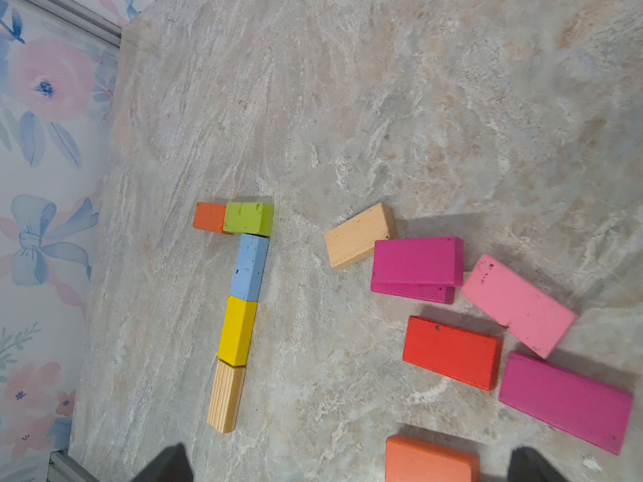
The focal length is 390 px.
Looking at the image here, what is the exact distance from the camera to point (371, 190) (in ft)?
1.060

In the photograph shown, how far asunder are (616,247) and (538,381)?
8.2cm

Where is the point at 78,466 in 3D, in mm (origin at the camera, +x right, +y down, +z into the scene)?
(-367, 323, 626)

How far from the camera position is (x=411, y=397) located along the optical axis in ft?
0.893

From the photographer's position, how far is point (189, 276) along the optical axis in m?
0.491

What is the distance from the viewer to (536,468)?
7.7 centimetres

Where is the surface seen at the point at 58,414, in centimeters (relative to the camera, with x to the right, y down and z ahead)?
(-45.1, 28.1, 71.2)

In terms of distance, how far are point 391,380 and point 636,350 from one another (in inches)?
6.06

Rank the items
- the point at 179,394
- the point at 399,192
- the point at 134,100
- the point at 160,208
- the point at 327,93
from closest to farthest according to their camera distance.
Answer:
the point at 399,192 → the point at 327,93 → the point at 179,394 → the point at 160,208 → the point at 134,100

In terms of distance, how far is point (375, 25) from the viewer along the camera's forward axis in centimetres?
34.7

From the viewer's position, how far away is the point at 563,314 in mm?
203

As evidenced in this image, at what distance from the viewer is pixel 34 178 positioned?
71.7 centimetres

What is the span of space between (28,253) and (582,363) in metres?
0.807

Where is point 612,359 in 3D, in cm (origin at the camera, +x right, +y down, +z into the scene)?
(15.8, 6.0, 19.6)

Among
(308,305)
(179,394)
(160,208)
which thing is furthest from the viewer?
(160,208)

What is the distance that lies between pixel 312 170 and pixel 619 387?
280 millimetres

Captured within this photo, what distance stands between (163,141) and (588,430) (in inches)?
23.05

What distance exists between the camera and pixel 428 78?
0.301 metres

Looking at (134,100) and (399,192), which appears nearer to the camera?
(399,192)

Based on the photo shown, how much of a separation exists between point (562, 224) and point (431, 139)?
11.2 centimetres

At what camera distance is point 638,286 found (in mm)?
193

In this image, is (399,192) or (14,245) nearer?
(399,192)

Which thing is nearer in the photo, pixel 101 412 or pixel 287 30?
pixel 287 30
